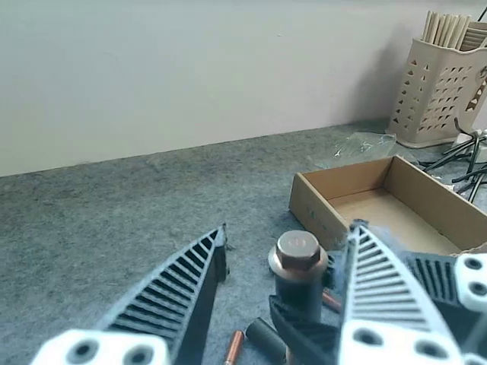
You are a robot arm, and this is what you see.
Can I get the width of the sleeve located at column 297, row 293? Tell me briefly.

Looks like 19 mm.

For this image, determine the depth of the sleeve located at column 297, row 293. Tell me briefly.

About 122 mm from the camera.

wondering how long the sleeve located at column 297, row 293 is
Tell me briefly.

Estimated 28 mm.

